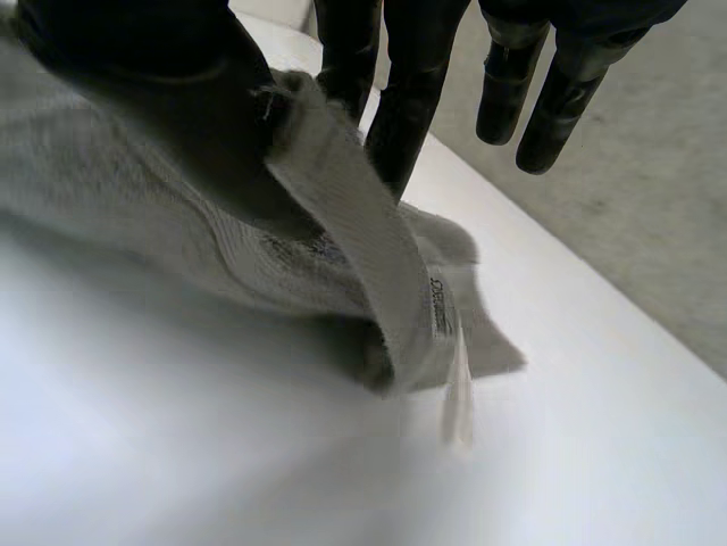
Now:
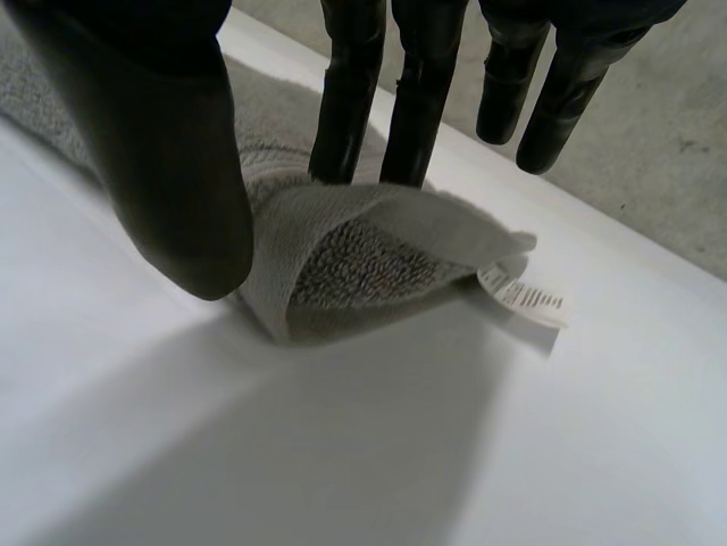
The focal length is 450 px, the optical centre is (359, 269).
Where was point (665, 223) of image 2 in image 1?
[661, 295]
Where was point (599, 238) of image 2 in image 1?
[595, 300]
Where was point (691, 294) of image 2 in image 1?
[666, 362]
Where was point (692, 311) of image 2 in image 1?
[660, 378]
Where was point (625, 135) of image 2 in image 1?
[636, 213]
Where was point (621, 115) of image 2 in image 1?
[635, 195]
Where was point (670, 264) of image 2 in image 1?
[657, 333]
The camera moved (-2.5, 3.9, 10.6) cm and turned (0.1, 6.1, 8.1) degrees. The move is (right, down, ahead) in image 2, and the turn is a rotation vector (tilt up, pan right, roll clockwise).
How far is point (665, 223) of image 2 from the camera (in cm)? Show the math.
In image 1: (661, 295)
Lens distortion: small
With the camera's turn undone = (661, 295) rotated by (-0.1, -6.1, -8.1) degrees = (597, 257)
Shift in x = 597 - 665 = -68 px
Pixels from centre = 597 - 359 = 238 px
Depth = (focal length · move right - pixels from centre · move ahead) / shift = (450 · (-2.5) - 238 · 10.6) / (-68) = (-1125 - 2522.8) / (-68) = -3647.8 / (-68) = 53.6 cm
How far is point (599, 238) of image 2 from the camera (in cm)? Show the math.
In image 1: (595, 300)
Lens distortion: small
With the camera's turn undone = (595, 300) rotated by (-0.1, -6.1, -8.1) degrees = (539, 271)
Shift in x = 539 - 599 = -60 px
Pixels from centre = 539 - 359 = 180 px
Depth = (focal length · move right - pixels from centre · move ahead) / shift = (450 · (-2.5) - 180 · 10.6) / (-60) = (-1125 - 1908) / (-60) = -3033 / (-60) = 50.5 cm
